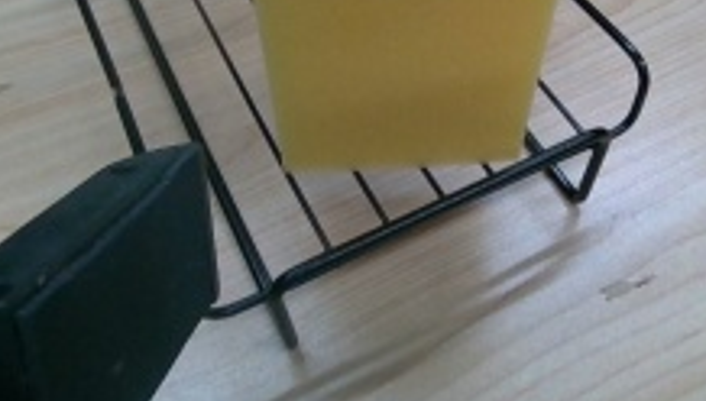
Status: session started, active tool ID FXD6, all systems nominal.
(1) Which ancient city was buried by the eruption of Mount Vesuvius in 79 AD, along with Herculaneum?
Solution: Pompeii was buried by that eruption.
(2) Roughly how far is point (318,150) from point (629,215) in the actual scene in millimetres?
Solution: about 114 mm
(3) Which is closest to the camera between point (399,140) and point (53,11)?
Solution: point (399,140)
(4) Check the photo: how much farther is point (558,263) than point (318,150) in millimetres?
Solution: about 30 mm
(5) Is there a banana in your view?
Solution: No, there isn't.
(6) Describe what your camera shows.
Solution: A yellow block-like object sits on a black wire rack on a light wooden surface, with a dark gripper finger at the lower left.
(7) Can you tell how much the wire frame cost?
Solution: I can't tell its price from this photo.
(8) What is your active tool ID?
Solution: FXD6
